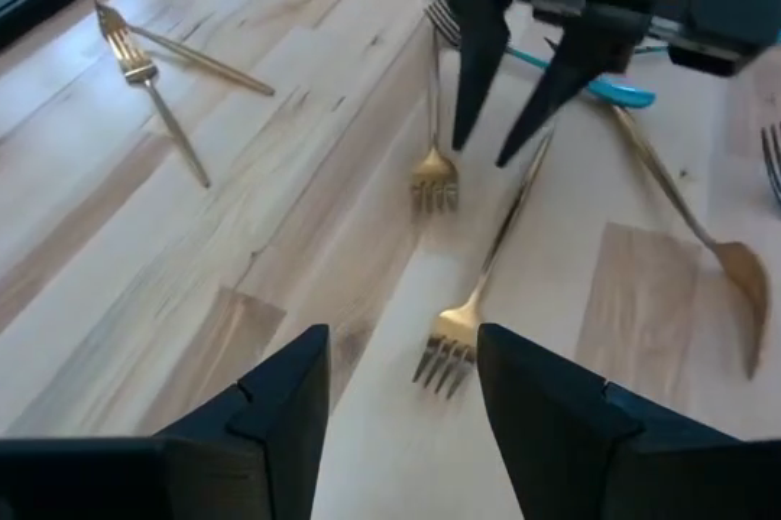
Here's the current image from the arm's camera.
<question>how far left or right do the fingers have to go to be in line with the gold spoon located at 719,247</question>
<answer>17.1 cm to the right.</answer>
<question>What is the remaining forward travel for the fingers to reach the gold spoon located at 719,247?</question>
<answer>Around 12.8 cm.</answer>
